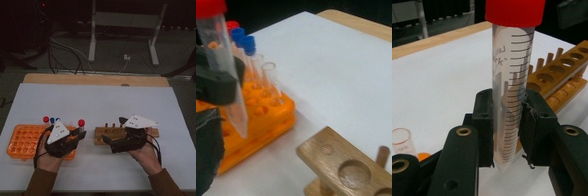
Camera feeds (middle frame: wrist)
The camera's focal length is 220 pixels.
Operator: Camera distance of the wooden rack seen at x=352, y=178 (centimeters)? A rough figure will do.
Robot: The z-distance from the camera to the wooden rack seen at x=352, y=178 is 15 cm.
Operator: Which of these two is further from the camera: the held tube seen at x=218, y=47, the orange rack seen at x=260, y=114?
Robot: Measured from the camera, the farther of the held tube seen at x=218, y=47 and the orange rack seen at x=260, y=114 is the orange rack.
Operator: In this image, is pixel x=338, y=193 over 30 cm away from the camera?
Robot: Nope.
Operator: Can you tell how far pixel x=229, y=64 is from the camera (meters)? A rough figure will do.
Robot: Pixel x=229, y=64 sits 0.15 m from the camera.
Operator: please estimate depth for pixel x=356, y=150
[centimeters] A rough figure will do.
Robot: The camera is separated from pixel x=356, y=150 by 16 cm.
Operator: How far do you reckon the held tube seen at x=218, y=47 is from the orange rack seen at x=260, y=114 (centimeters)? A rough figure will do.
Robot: From the held tube seen at x=218, y=47 to the orange rack seen at x=260, y=114 it is 14 cm.
